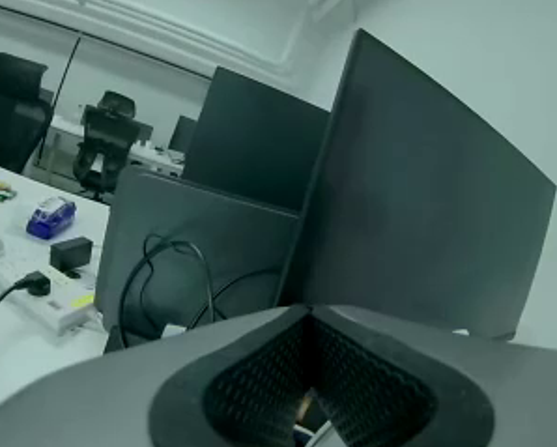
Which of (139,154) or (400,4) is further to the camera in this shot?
(139,154)

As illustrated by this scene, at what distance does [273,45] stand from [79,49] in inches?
97.20

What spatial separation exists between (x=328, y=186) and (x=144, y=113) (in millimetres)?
3590

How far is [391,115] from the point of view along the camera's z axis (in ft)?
0.828

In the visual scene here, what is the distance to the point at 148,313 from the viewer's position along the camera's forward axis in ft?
1.269

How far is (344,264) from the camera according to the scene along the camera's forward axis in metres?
0.276

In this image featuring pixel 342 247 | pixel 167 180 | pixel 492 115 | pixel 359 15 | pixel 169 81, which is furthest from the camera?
pixel 169 81

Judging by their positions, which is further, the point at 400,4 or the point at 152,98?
the point at 152,98

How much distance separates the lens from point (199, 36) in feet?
8.311

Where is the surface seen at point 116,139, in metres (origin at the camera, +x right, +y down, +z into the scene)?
(-1.487, -0.715, 2.328)

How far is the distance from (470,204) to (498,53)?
44.46 inches

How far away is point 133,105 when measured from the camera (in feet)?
7.167

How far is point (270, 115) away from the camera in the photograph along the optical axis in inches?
20.59

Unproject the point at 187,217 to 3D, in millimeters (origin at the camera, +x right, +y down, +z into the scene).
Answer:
(-119, -6, 366)

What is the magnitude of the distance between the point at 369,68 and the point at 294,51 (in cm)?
298.3

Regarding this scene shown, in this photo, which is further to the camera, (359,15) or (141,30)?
(141,30)

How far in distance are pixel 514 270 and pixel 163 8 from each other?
367.6 centimetres

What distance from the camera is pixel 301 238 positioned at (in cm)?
25.2

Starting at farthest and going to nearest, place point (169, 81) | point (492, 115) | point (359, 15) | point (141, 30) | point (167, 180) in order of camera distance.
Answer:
point (169, 81), point (141, 30), point (359, 15), point (492, 115), point (167, 180)

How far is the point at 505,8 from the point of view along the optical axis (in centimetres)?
81.9

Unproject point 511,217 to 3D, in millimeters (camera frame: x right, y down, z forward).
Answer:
(385, 5, 385)

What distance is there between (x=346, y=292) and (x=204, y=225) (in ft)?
0.659

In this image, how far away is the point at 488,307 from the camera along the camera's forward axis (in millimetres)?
421
